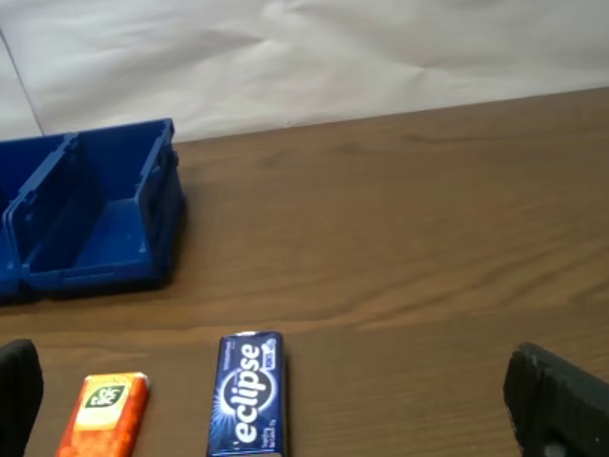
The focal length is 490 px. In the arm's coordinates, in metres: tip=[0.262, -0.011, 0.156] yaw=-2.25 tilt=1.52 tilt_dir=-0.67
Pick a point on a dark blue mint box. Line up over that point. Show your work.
Dark blue mint box: at (248, 411)
Where the gripper would land: below the picture
Gap right in the picture ≈ -0.038 m
Gap up in the picture ≈ 0.092 m
Picture right, in the arm's axes = (cos(yaw), sin(yaw)) = (cos(-2.25), sin(-2.25)) = (-0.628, -0.778)
Picture up, in the arm's axes = (-sin(yaw), cos(yaw)) = (0.778, -0.628)
Move = gap right · picture right + gap up · picture up = -0.038 · (-0.628, -0.778) + 0.092 · (0.778, -0.628) = (0.095, -0.028) m
Target = tip + move = (0.262, -0.011) + (0.095, -0.028) = (0.357, -0.039) m
Length of the move = √(0.095² + (-0.028)²) = 0.099 m
Lined up before the move (within 0.02 m)? 0.099 ≥ 0.02, so no
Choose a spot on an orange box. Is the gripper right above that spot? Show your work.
Orange box: at (99, 435)
Where the gripper would land: below the picture
Gap right in the picture ≈ -0.120 m
Gap up in the picture ≈ 0.087 m
Picture right, in the arm's axes = (cos(yaw), sin(yaw)) = (cos(-2.25), sin(-2.25)) = (-0.628, -0.778)
Picture up, in the arm's axes = (-sin(yaw), cos(yaw)) = (0.778, -0.628)
Move = gap right · picture right + gap up · picture up = -0.120 · (-0.628, -0.778) + 0.087 · (0.778, -0.628) = (0.143, 0.039) m
Target = tip + move = (0.262, -0.011) + (0.143, 0.039) = (0.405, 0.028) m
Length of the move = √(0.143² + 0.039²) = 0.148 m
Lined up (within 0.02 m)? 0.148 ≥ 0.02, so no
